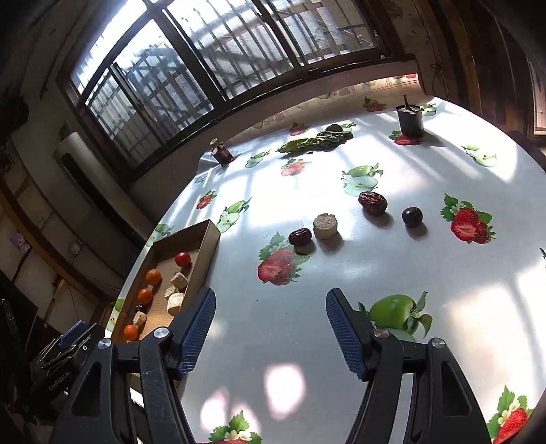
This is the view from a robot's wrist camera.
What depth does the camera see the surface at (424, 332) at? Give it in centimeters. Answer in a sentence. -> From the lens, the surface at (424, 332) is about 13.7 centimeters away.
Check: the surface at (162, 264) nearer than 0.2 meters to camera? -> nope
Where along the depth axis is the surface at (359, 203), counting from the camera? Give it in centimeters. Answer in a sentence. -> The distance from the camera to the surface at (359, 203) is 28.6 centimeters.
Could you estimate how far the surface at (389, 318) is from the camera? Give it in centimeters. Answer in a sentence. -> Measured from the camera, the surface at (389, 318) is 16.5 centimeters away.
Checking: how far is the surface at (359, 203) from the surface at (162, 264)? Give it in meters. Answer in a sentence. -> The surface at (359, 203) and the surface at (162, 264) are 0.422 meters apart.
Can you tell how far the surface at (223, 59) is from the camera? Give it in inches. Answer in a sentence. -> The camera is separated from the surface at (223, 59) by 41.1 inches.
